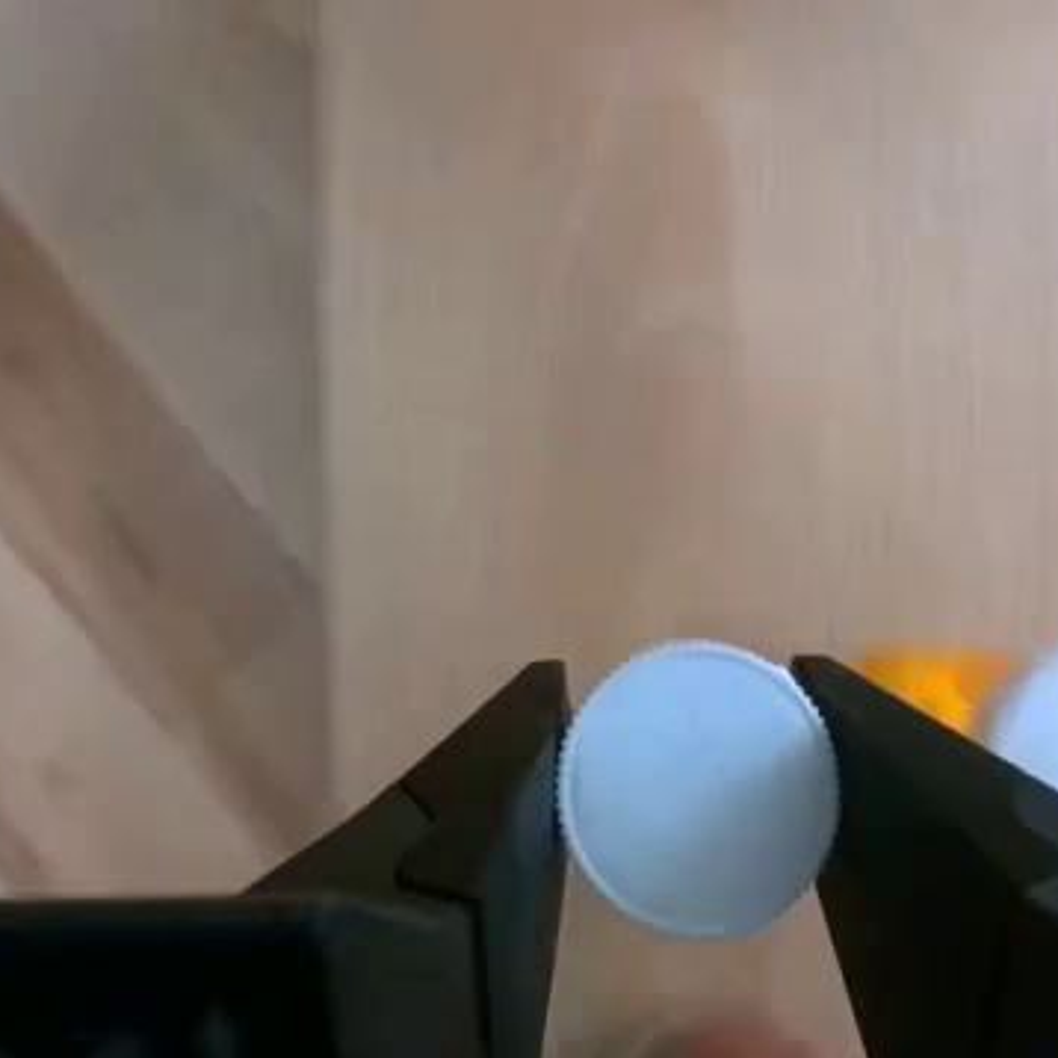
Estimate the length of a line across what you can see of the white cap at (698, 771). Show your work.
Actual size ≈ 2.6 cm
Endpoints: (698, 642), (698, 935)
Apparent size = 935 - 642 = 293 px
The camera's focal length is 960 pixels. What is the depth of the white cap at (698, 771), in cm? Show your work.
Depth = focal length × actual size / apparent size = 960 × 2.6 / 293 = 8.5 cm
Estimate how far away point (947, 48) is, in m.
0.173
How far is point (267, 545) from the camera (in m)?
0.203
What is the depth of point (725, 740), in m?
0.086
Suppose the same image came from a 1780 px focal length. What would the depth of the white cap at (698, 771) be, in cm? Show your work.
Depth = focal length × actual size / apparent size = 1780 × 2.6 / 293 = 15.8 cm
